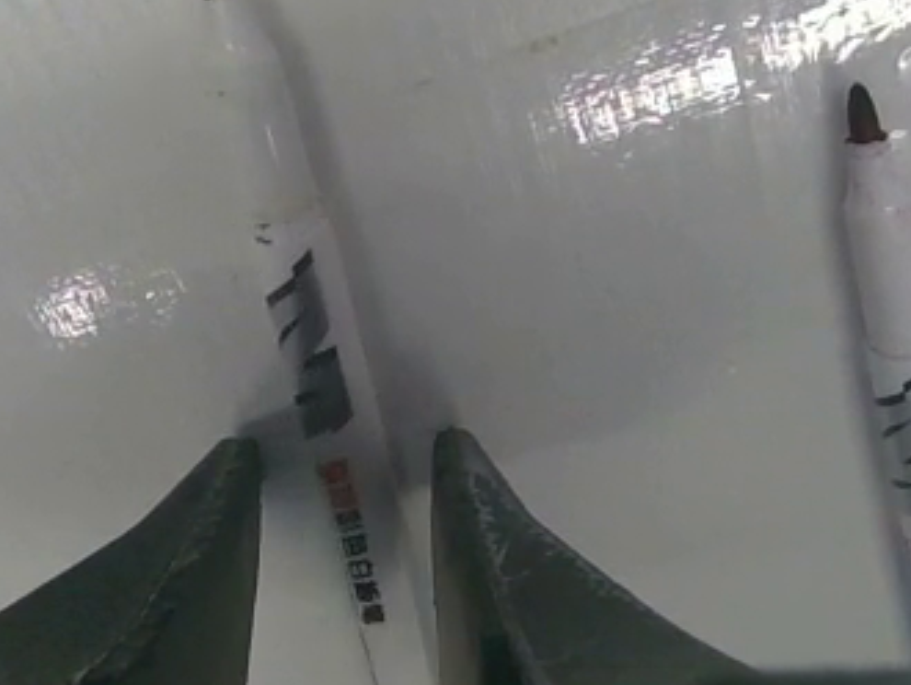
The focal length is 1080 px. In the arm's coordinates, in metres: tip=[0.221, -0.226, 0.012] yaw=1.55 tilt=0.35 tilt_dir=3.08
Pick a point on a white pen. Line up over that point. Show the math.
White pen: at (316, 330)
Spot straight below the gripper: (346, 452)
Gap right in the picture ≈ -0.003 m
Gap up in the picture ≈ 0.021 m
Picture right, in the arm's axes = (cos(yaw), sin(yaw)) = (cos(1.55), sin(1.55)) = (0.021, 1.000)
Picture up, in the arm's axes = (-sin(yaw), cos(yaw)) = (-1.000, 0.021)
Move = gap right * picture right + gap up * picture up = -0.003 * (0.021, 1.000) + 0.021 * (-1.000, 0.021) = (-0.021, -0.003) m
Goal = tip + move = (0.221, -0.226) + (-0.021, -0.003) = (0.200, -0.229) m
Distance to move = sqrt((-0.021)^2 + (-0.003)^2) = 0.021 m
Already lined up (within 0.02 m)? 0.021 >= 0.02, so no
